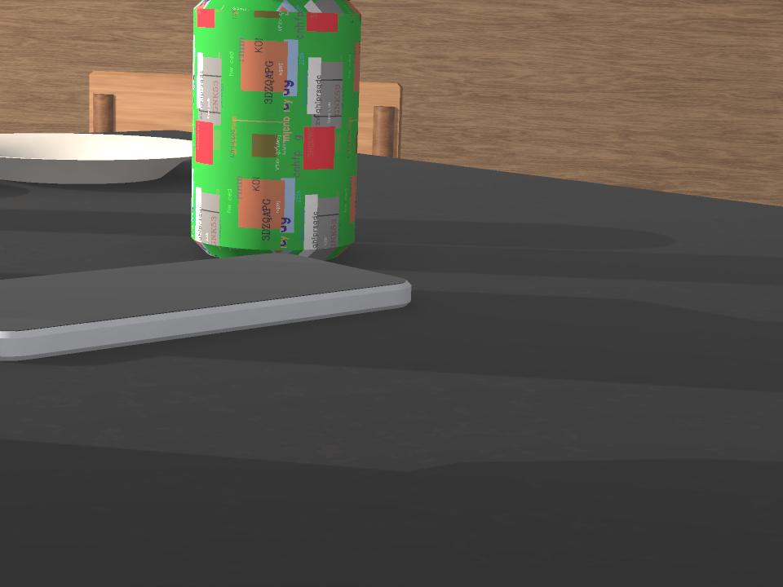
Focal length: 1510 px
1. depth of the plate located at [88, 151]
Use centimetres.
Approximately 92.0cm.
2. Does the point at [547, 15] appear deeper in the image than the point at [354, 268]? Answer yes or no.
Yes.
3. how far past the point at [272, 54] is the point at [541, 30], depth-wise
Use centimetres.
Approximately 226.4cm.
